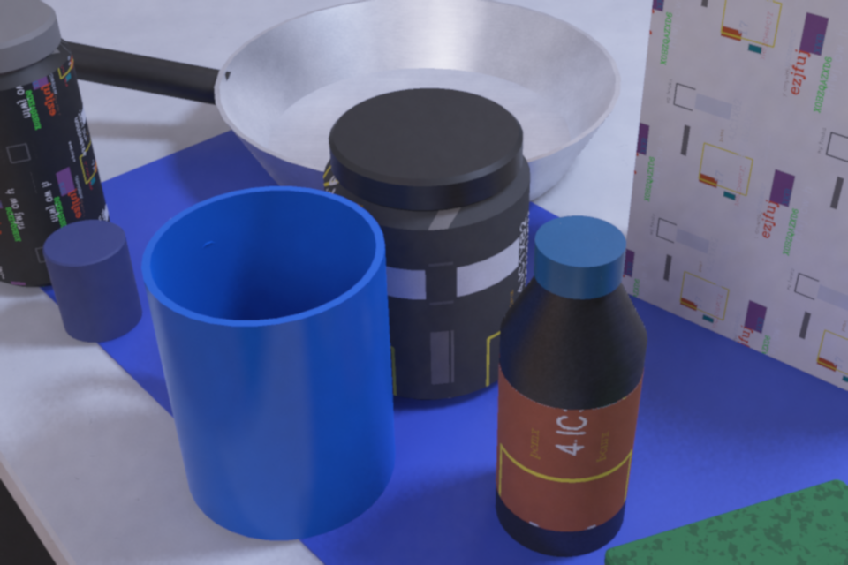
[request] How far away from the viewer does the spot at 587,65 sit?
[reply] 26.9 inches
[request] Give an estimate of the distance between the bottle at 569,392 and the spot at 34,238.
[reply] 11.9 inches
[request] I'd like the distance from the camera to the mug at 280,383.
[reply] 15.0 inches
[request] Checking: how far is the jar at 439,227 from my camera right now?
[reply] 16.9 inches
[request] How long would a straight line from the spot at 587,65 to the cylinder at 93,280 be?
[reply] 13.3 inches
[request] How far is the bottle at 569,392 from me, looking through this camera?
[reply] 14.5 inches
